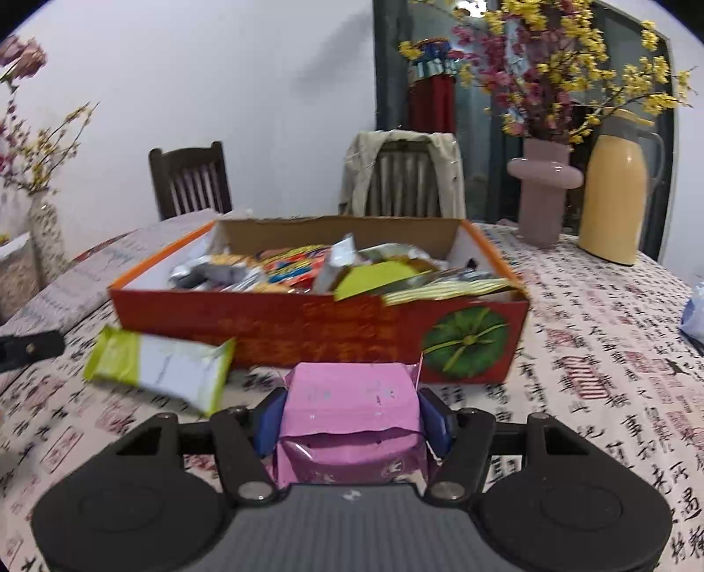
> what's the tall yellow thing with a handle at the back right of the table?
A yellow jug or flask
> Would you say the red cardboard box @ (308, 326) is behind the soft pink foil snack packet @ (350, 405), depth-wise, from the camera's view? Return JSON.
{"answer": true}
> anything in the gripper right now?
Yes, a pink packet is between the gripper's fingers.
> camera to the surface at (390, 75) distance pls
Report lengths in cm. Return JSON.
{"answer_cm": 161.6}
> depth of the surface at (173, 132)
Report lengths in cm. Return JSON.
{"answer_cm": 86.9}
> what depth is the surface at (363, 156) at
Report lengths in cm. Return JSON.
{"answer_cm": 129.8}
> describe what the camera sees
A gripper with a pink packet sits at a table with a patterned cloth, with an open red box of packets, vases of flowers, a yellow jug and chairs behind.
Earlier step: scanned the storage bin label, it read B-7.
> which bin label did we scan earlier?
B-7
